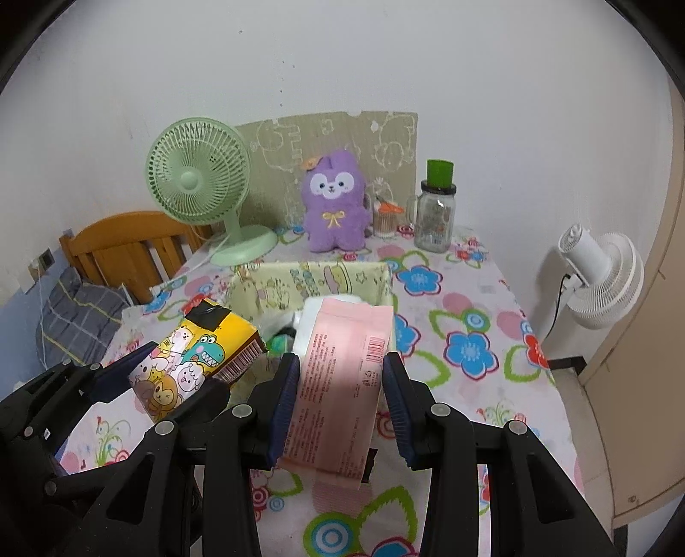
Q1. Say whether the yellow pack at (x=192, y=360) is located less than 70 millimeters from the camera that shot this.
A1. no

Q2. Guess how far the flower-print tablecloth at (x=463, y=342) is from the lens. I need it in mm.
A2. That's 334 millimeters.

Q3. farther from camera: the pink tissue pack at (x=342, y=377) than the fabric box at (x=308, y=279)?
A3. no

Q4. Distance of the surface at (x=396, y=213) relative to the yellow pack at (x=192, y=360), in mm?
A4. Roughly 474 millimeters in a straight line.

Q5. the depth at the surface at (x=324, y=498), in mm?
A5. Looks like 196 millimeters.

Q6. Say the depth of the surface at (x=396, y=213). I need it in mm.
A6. It's 505 millimeters away.

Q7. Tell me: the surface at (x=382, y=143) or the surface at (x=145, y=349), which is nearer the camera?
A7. The surface at (x=145, y=349) is nearer.

